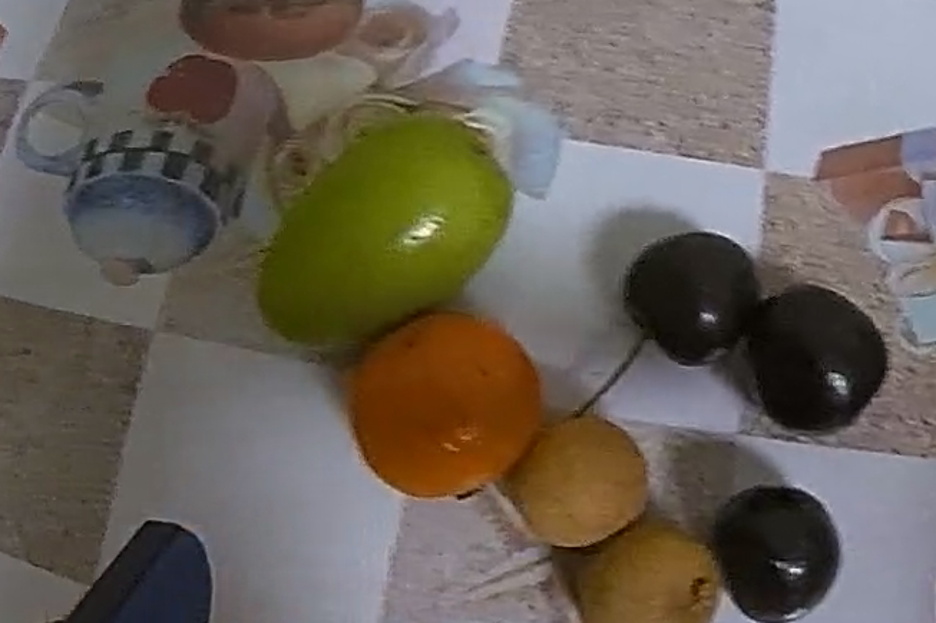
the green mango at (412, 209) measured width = 0.035 metres
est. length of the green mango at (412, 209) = 0.054 metres
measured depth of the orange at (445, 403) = 0.152 metres
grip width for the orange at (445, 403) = 0.035 metres
